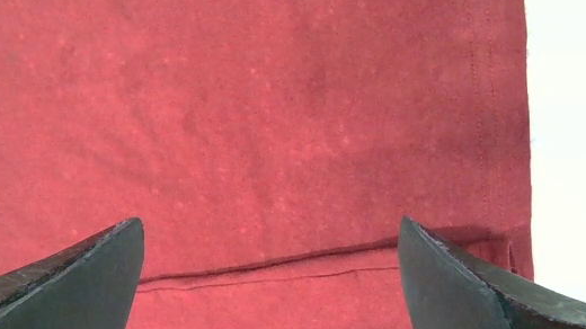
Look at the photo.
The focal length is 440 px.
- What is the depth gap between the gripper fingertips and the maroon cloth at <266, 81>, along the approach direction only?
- Around 97 millimeters forward.
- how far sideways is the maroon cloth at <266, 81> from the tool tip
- 4 millimeters left, approximately.
